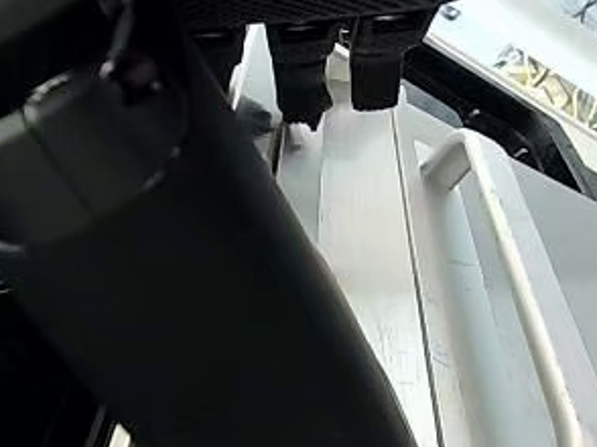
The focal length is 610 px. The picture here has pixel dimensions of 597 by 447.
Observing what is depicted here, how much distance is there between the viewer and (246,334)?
0.071m

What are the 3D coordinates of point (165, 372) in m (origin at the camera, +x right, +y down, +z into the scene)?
(-0.015, 0.017, 0.069)

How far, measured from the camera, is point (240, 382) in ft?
0.242

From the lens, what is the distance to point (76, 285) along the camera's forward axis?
0.061 m

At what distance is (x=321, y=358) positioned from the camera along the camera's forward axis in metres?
0.078

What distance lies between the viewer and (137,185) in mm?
58

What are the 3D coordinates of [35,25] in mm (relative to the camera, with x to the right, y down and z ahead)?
(-24, -18, 54)

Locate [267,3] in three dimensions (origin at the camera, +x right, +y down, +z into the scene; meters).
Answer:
(-0.004, -0.027, 0.073)

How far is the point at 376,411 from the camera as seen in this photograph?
87 mm

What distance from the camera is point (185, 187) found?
0.061 metres

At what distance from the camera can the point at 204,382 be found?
0.071m

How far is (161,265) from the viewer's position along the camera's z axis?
0.207 ft
